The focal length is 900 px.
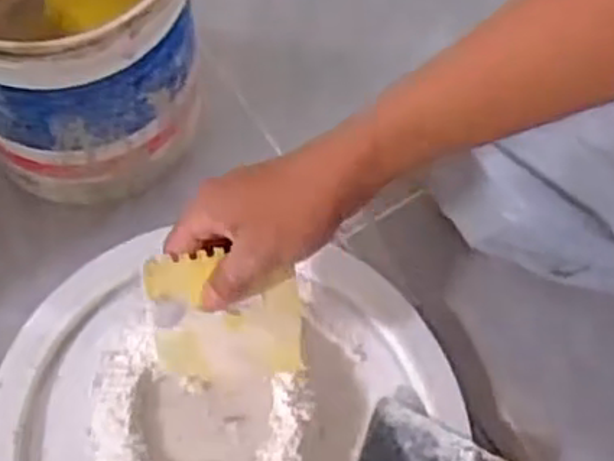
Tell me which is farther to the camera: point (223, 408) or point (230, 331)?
point (223, 408)

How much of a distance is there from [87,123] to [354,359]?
23.5 centimetres

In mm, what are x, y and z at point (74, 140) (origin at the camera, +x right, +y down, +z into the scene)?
(-148, -57, 561)

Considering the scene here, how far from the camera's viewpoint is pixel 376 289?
0.620 meters

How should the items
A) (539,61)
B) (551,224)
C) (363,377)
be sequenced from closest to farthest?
(539,61) → (551,224) → (363,377)

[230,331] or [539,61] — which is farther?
[230,331]

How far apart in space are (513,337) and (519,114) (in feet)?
0.747

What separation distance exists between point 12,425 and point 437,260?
0.298m

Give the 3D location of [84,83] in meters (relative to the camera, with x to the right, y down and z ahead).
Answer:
(-0.125, -0.083, 0.495)

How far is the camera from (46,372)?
0.580 metres

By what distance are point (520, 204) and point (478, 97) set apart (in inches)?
5.36

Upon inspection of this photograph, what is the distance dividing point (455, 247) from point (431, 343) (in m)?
0.067

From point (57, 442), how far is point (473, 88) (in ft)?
1.130

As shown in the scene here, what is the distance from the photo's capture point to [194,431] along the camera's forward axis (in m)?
0.568

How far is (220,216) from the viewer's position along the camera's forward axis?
0.482 meters

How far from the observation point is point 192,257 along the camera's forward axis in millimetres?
516

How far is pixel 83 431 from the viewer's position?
1.895 ft

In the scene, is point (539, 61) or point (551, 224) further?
point (551, 224)

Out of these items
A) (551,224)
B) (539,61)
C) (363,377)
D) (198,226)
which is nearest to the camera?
(539,61)

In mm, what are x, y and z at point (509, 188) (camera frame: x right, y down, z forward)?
(118, -25, 543)

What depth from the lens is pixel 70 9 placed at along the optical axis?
23.45 inches

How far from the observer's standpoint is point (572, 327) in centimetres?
62.8

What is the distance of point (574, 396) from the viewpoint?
0.615m
